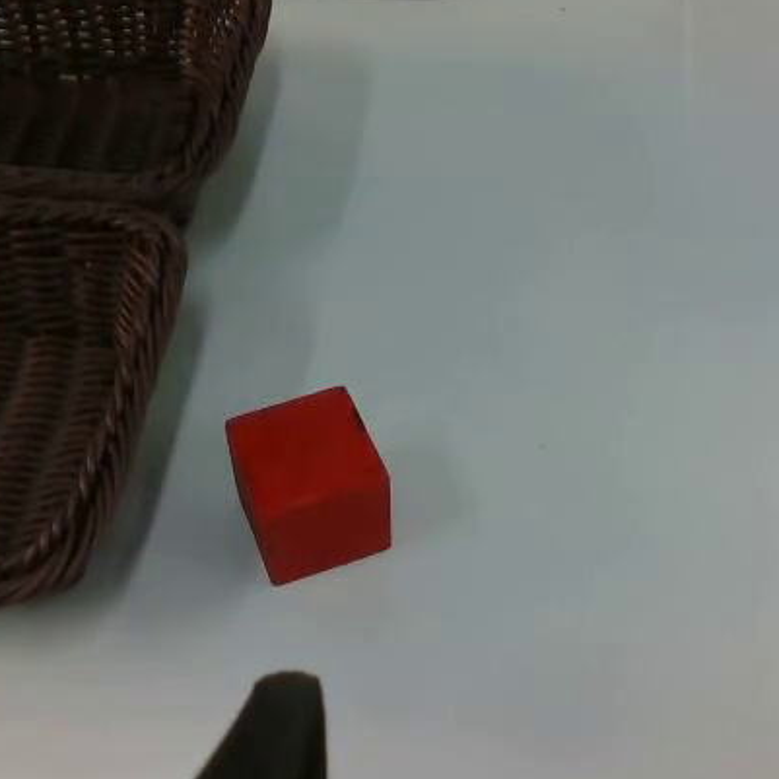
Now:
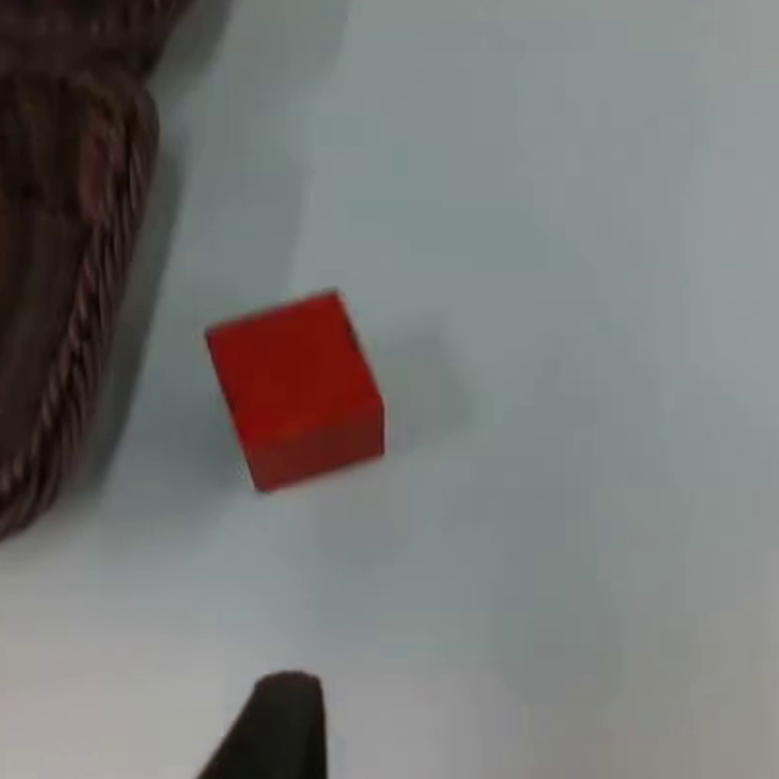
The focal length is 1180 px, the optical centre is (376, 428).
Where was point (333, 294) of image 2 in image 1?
[341, 389]
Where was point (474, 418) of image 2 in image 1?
[476, 511]
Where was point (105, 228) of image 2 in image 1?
[140, 336]
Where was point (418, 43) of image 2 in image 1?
[415, 215]
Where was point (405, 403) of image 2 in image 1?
[411, 499]
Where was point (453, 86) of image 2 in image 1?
[447, 246]
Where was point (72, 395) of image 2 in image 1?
[106, 469]
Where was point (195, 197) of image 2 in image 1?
[217, 336]
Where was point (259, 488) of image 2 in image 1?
[274, 582]
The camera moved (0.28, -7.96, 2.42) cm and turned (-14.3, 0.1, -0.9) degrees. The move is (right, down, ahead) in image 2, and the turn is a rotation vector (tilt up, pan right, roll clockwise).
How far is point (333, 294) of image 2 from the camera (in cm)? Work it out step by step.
In image 1: (341, 389)
Lens distortion: small
With the camera's turn undone = (341, 389) rotated by (14.3, -0.1, 0.9) degrees = (340, 85)
Disparity in y = 85 - 294 = -209 px
Pixels from centre = 85 - 428 = -343 px
Depth = (focal length * move down - pixels from centre * move ahead) / disparity = (1180 * (-7.96) - (-343) * 2.42) / (-209) = (-9392.8 - (-830.06)) / (-209) = -8562.74 / (-209) = 41.0 cm
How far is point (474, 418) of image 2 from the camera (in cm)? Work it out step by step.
In image 1: (476, 511)
Lens distortion: small
With the camera's turn undone = (476, 511) rotated by (14.3, -0.1, 0.9) degrees = (476, 216)
Disparity in y = 216 - 418 = -202 px
Pixels from centre = 216 - 428 = -212 px
Depth = (focal length * move down - pixels from centre * move ahead) / disparity = (1180 * (-7.96) - (-212) * 2.42) / (-202) = (-9392.8 - (-513.04)) / (-202) = -8879.76 / (-202) = 44.0 cm
